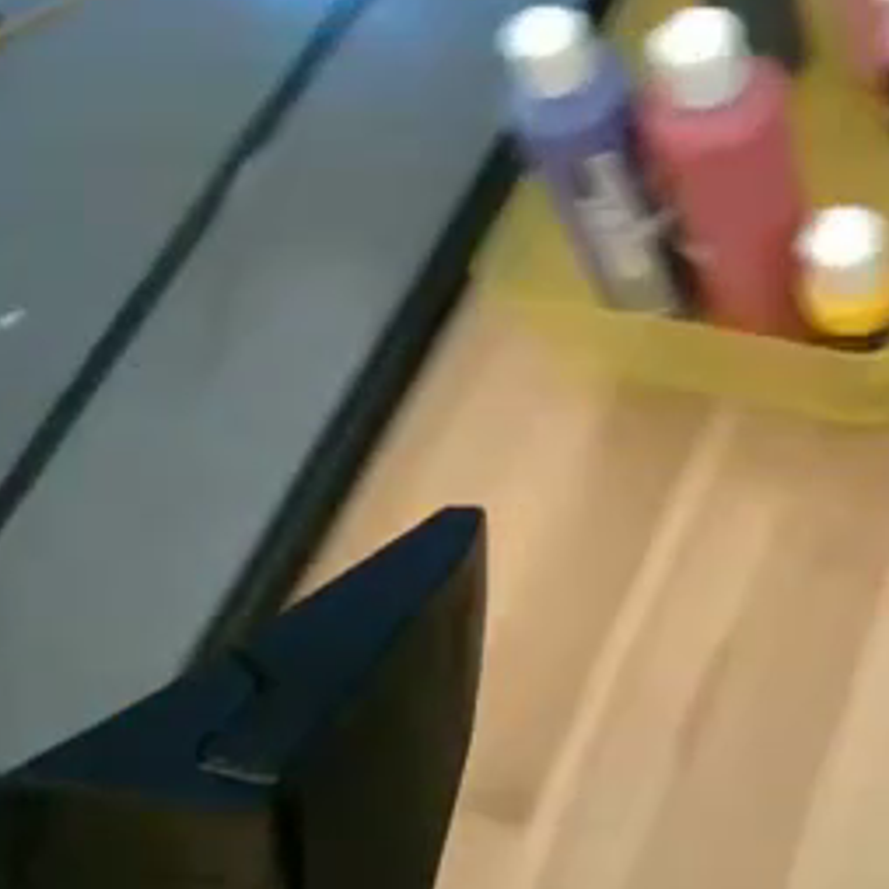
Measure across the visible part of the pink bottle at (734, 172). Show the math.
Real size ~ 4.6 cm
Endpoints: (663, 182), (791, 165)
Size in pixels = sqrt((791 - 663)**2 + (182 - 165)**2) = 129 px
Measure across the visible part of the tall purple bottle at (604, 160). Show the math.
Real size ~ 3.6 cm
Endpoints: (545, 177), (639, 151)
Size in pixels = sqrt((639 - 545)**2 + (177 - 151)**2) = 98 px
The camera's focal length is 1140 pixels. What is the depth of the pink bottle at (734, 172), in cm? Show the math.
Depth = focal length * real size / size in pixels = 1140 * 4.6 / 129 = 40.7 cm
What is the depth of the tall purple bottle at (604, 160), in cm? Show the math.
Depth = focal length * real size / size in pixels = 1140 * 3.6 / 98 = 41.9 cm
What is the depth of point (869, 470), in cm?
44.9
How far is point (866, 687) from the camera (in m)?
0.403
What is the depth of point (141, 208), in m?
2.108
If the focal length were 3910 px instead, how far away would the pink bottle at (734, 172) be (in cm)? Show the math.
Depth = focal length * real size / size in pixels = 3910 * 4.6 / 129 = 139.4 cm
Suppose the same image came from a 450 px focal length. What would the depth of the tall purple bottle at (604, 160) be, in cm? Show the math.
Depth = focal length * real size / size in pixels = 450 * 3.6 / 98 = 16.5 cm
